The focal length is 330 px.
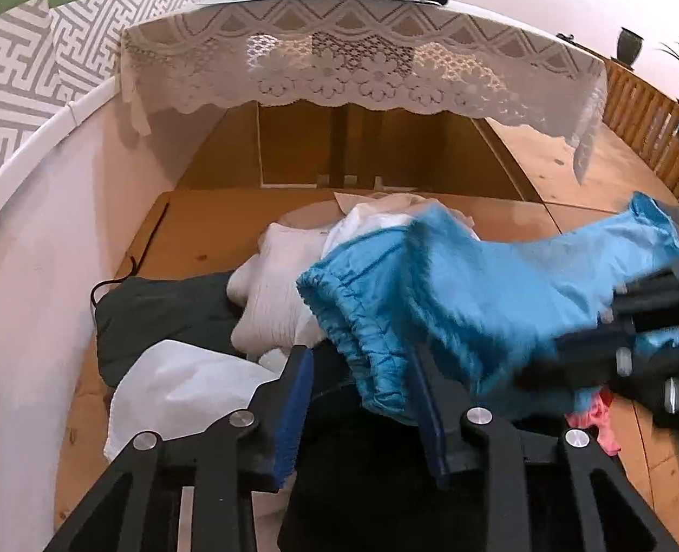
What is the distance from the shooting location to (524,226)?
0.490m

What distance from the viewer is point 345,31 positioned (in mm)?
299

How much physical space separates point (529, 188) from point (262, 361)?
60.4cm

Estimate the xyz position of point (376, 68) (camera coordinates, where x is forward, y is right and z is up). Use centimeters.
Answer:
(33.6, 4.0, 24.3)

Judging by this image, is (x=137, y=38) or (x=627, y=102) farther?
(x=627, y=102)

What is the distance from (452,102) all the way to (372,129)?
1.190 feet

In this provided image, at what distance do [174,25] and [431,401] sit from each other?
436 mm

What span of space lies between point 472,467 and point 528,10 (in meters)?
1.834

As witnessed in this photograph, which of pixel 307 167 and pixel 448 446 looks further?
pixel 307 167

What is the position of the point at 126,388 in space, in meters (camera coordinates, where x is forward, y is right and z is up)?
(0.183, -0.145, -0.076)

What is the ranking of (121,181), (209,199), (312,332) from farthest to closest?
(209,199) → (121,181) → (312,332)

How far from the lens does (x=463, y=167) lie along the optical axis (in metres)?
0.838

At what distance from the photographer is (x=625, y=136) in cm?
81.9

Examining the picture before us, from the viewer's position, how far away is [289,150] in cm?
95.9

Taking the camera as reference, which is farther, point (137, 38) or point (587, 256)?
point (587, 256)

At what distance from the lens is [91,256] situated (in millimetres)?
314

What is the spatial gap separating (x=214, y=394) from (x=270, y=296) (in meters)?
0.085

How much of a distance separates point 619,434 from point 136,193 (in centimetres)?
69.2

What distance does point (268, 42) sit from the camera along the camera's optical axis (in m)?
0.306

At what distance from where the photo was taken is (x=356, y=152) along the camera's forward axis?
76.6 cm

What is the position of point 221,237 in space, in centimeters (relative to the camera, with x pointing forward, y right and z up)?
(41.1, -15.3, 4.9)

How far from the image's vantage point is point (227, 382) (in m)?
0.160

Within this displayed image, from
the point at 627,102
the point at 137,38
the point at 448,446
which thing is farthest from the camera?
the point at 627,102
